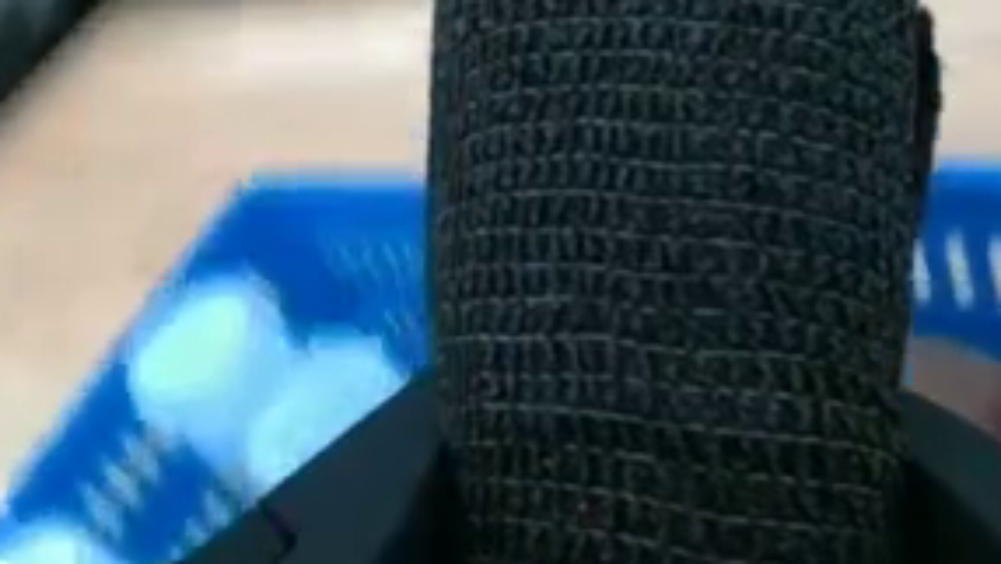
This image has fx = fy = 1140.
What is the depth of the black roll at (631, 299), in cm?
8.9
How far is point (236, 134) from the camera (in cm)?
43.8
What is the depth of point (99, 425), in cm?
24.8
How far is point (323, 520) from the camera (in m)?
0.073
